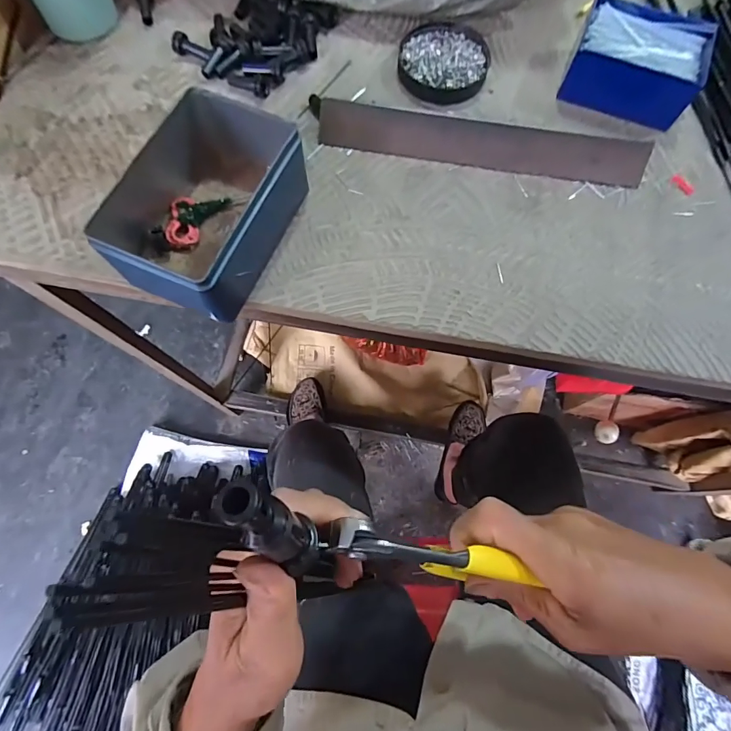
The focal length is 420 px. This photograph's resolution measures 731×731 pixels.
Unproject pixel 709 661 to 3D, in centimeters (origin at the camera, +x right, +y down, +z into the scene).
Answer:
(15.7, 13.6, 18.7)

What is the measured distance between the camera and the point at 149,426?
3.683 ft

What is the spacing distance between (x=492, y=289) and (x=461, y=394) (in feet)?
2.48

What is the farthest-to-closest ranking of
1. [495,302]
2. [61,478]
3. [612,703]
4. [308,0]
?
[61,478]
[308,0]
[612,703]
[495,302]

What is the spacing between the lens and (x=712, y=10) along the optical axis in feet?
1.47

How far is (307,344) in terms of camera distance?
1040mm

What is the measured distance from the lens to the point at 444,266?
1.140 feet

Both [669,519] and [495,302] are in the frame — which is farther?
[669,519]

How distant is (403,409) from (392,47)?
724 mm

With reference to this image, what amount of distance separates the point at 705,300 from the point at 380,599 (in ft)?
1.32

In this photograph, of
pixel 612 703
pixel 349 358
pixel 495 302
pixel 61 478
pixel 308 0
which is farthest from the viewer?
pixel 61 478

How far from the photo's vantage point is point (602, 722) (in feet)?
1.13

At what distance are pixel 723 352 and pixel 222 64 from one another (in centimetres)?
50.1

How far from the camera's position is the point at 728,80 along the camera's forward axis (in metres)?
0.41

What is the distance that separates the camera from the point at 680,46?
386 millimetres

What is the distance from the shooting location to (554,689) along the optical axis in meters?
0.36

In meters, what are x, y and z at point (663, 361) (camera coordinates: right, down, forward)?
(0.231, -0.002, 0.325)

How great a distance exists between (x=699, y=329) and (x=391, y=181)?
281 millimetres

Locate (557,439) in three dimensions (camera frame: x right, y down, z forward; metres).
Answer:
(0.237, 0.092, 0.514)

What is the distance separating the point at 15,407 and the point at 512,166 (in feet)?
4.46

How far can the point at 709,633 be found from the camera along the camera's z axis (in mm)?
186

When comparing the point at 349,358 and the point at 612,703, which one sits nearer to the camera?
the point at 612,703

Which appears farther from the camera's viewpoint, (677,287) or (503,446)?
(503,446)
